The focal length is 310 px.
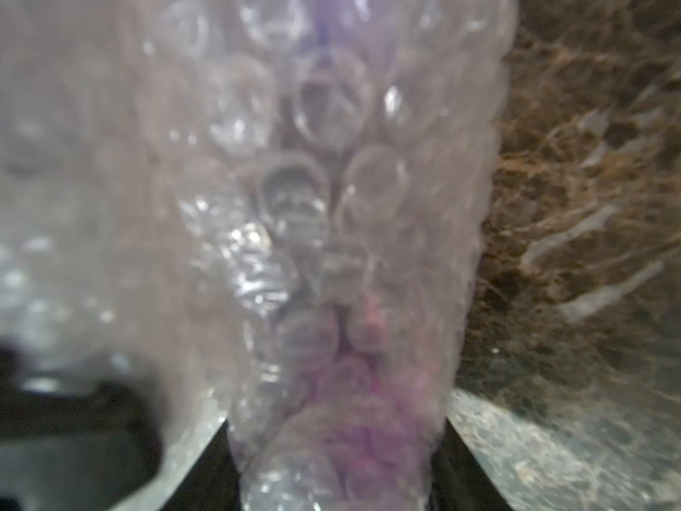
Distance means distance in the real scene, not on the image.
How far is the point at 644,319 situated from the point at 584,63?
5.9 centimetres

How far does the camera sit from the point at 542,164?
0.253 feet

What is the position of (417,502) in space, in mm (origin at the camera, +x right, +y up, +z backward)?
(15, -45, -61)

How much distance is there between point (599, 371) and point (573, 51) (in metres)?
0.076

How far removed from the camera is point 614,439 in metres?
0.088

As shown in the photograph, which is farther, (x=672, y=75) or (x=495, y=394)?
(x=495, y=394)

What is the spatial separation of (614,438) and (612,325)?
3.2 cm

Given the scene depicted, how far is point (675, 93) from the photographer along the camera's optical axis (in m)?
0.063

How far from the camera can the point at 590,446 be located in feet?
0.299

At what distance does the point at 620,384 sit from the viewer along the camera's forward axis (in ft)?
0.272

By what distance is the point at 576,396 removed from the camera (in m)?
0.089

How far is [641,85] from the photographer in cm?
6.5

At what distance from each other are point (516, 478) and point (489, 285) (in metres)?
0.065

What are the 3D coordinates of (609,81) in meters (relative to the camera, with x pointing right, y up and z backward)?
(0.059, 0.036, -0.067)

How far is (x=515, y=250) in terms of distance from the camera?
8.5 cm
